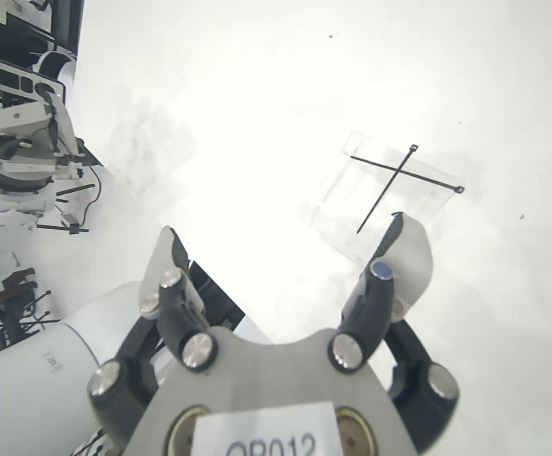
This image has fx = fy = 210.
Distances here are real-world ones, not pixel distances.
Checking: how far is point x=424, y=148 from point x=67, y=186?
Answer:
319cm
Depth reading at point x=334, y=294?
Answer:
24cm
How far is point x=424, y=148 from me, looking through this camera?
Answer:
18cm
Okay, point x=506, y=179 versus point x=67, y=186: which one's closer to the camera?
Answer:
point x=506, y=179
